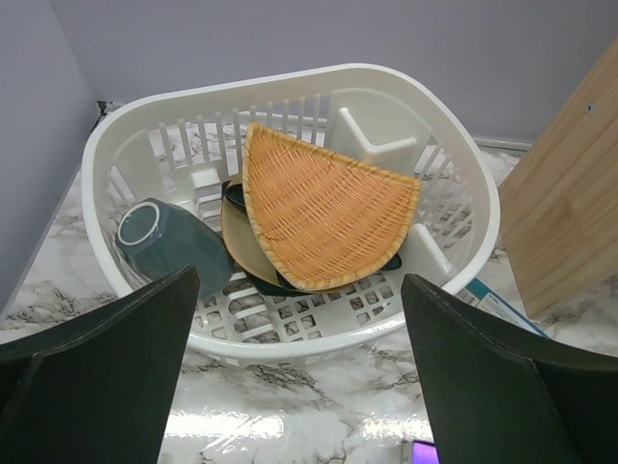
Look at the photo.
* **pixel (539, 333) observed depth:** 0.440 m.
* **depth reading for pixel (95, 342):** 0.084 m.
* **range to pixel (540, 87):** 0.606 m.
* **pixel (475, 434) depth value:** 0.084 m.
